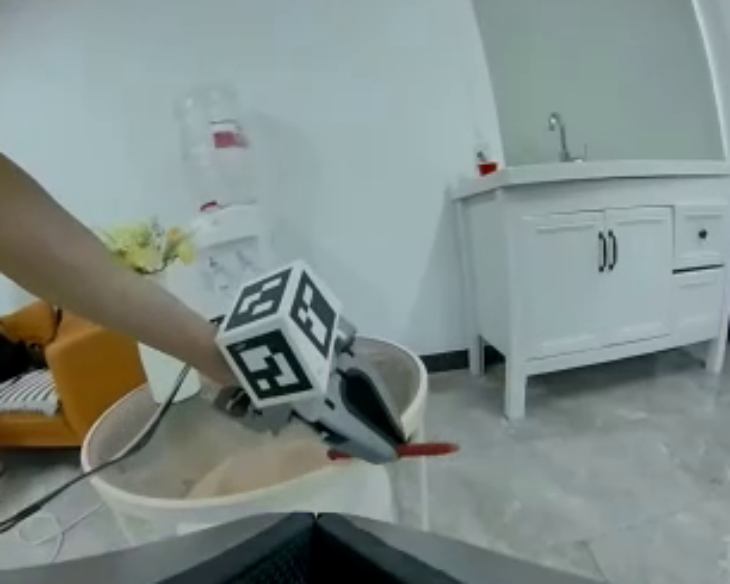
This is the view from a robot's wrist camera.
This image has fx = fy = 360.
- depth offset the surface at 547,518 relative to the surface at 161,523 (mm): 397
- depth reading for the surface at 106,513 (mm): 838
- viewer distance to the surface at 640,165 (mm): 1003
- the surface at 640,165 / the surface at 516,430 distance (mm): 928
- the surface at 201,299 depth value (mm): 1264
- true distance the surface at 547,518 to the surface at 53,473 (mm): 1765
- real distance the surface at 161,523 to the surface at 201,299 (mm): 1054
